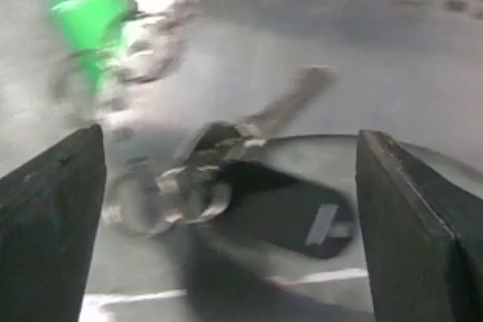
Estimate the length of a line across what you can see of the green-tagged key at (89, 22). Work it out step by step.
True size ≈ 2.2 cm
Opposite edges: (65, 37), (125, 2)
Apparent size = √((125 - 65)² + (37 - 2)²) = 69 px
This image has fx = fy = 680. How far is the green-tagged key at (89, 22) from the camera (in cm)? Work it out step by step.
Depth = focal length × true size / apparent size = 680 × 2.2 / 69 = 21.7 cm
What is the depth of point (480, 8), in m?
0.219
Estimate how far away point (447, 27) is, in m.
0.218
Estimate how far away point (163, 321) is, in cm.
20.3
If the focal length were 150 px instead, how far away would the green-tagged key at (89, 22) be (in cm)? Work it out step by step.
Depth = focal length × true size / apparent size = 150 × 2.2 / 69 = 4.8 cm
